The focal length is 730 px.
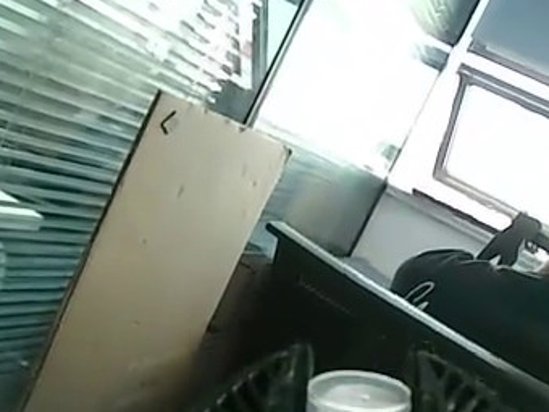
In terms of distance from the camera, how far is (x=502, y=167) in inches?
84.71

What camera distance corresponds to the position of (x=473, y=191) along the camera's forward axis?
2.183 meters

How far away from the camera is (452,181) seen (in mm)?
2211

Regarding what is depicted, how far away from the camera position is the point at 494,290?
30.37 inches

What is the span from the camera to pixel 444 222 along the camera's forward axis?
7.105 ft

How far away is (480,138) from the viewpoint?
218.7 centimetres
